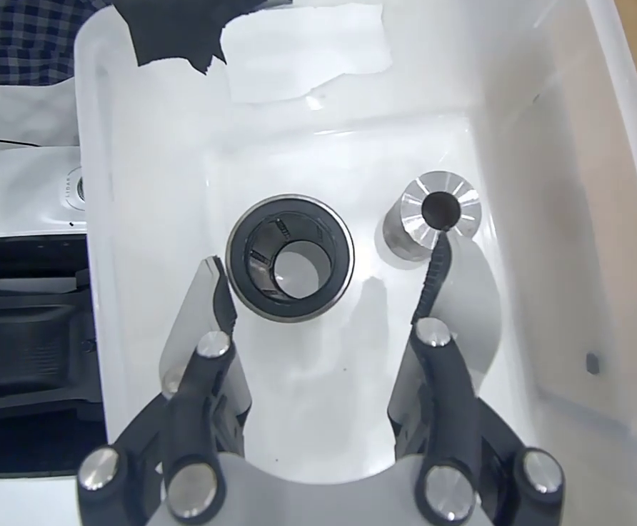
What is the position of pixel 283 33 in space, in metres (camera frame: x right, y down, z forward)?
(-0.014, -0.089, 0.129)

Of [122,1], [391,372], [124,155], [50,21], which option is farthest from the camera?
[50,21]

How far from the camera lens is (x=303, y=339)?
0.198 metres

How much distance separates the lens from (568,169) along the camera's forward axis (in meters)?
0.134

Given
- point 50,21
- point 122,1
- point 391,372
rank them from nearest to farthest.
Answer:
point 122,1, point 391,372, point 50,21

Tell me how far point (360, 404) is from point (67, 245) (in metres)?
0.458

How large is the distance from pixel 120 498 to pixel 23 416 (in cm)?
65.4

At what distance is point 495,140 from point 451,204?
0.231 feet

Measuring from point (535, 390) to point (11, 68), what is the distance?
2.065 ft

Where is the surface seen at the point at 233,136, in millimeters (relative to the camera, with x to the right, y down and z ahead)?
(-50, -74, 199)

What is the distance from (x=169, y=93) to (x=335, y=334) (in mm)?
146

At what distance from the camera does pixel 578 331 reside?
0.143 meters

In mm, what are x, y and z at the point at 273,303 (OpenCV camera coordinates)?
(-17, 15, 132)

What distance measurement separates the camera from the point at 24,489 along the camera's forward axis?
16.31 inches

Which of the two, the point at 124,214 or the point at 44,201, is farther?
the point at 44,201

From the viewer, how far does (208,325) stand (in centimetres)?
9.8

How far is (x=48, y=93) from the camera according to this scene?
0.796m

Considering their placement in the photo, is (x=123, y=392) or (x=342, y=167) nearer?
(x=123, y=392)

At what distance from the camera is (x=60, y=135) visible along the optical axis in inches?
30.94

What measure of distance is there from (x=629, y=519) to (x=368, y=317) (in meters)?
0.145

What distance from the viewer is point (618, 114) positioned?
0.106 meters

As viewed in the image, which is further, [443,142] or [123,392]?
[443,142]

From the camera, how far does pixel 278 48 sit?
0.443 ft
